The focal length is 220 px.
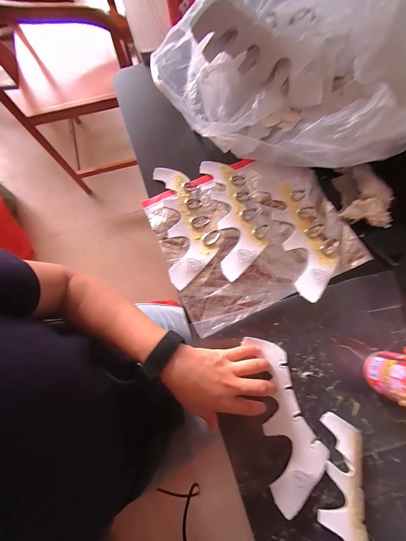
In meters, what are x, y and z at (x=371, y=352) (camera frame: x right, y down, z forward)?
(0.252, 0.122, 0.322)

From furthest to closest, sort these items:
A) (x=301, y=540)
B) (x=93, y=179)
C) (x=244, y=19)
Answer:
(x=93, y=179) > (x=244, y=19) > (x=301, y=540)

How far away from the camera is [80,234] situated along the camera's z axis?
1211mm

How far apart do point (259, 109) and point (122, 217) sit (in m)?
0.957

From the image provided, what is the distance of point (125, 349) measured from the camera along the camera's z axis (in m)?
0.260

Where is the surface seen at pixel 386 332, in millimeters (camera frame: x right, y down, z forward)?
(280, 95, 329)

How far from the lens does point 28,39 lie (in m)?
0.934

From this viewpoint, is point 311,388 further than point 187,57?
No

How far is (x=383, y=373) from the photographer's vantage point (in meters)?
0.279

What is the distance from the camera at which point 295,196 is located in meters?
0.366

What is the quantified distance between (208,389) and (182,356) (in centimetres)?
5.0

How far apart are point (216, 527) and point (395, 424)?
3.799 ft

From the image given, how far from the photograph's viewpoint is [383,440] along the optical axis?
296 mm

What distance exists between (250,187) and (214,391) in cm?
32.4

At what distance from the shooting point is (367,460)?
28.9 cm

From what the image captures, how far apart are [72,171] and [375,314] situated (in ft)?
4.255

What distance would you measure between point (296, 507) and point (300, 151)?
48.6 centimetres

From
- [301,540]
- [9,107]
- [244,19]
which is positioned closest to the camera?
[301,540]

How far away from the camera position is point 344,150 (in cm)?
31.6

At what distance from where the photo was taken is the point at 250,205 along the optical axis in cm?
37.6

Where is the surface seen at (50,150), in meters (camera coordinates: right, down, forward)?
(-0.641, -0.507, 0.907)

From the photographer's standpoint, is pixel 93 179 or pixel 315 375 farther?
pixel 93 179

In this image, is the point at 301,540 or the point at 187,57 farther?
the point at 187,57
